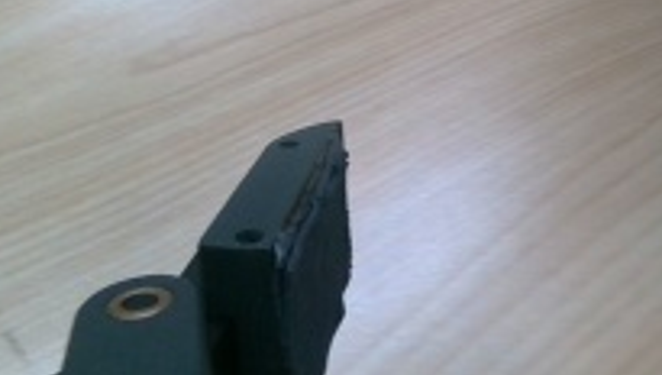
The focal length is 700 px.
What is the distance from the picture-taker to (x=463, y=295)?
0.180 meters

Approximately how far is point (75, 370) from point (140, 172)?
0.434ft

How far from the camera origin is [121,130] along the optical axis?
0.657 feet

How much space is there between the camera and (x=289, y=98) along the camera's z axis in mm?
207

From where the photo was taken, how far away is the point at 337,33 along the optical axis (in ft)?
0.720

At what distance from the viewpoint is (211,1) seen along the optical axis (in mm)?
224

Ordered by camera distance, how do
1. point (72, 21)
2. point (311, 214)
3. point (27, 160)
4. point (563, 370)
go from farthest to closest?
point (72, 21)
point (27, 160)
point (563, 370)
point (311, 214)

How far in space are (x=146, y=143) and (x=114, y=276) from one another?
0.038 meters

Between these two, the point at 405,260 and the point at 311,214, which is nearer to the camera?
the point at 311,214

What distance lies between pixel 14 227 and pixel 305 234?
0.127 meters

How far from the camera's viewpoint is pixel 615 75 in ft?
0.711

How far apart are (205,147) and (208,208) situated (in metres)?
0.019

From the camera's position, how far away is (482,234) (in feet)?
0.619

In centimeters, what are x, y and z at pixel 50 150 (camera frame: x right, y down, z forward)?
(-7.2, -1.0, 19.7)

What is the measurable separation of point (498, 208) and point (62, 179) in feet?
0.376

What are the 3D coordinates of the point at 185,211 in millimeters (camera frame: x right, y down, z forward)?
(-36, 6, 189)

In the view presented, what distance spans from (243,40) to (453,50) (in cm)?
6.4

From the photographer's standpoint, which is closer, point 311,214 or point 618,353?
point 311,214

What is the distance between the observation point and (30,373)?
0.557ft

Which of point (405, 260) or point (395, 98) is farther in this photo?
point (395, 98)

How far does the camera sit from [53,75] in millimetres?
208

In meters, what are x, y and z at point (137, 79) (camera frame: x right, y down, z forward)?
(-0.053, -0.031, 0.208)

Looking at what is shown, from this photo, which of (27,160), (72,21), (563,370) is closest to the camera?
(563,370)
